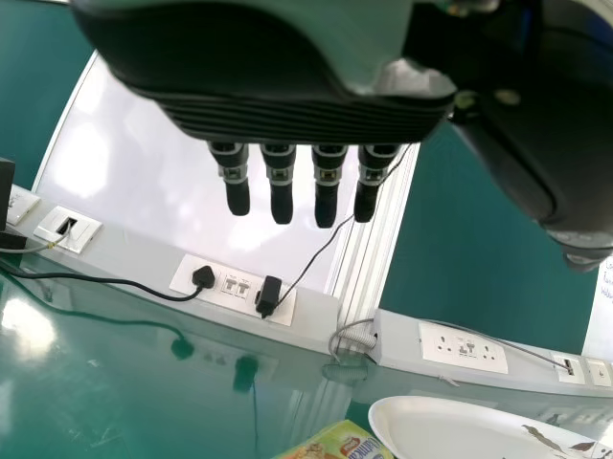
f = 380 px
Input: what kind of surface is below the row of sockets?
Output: It's a glossy, reflective green tabletop.
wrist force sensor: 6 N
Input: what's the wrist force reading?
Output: The wrist force sensor reads 6 N.
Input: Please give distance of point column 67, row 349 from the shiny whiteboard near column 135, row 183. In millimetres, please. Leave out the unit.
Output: 437
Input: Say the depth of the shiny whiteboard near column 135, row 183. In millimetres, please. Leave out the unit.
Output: 656
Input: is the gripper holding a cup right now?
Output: No, it's not holding a cup.
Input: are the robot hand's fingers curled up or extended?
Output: The fingers are extended, pointing down in the view.
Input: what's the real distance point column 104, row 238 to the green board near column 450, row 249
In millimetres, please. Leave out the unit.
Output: 661
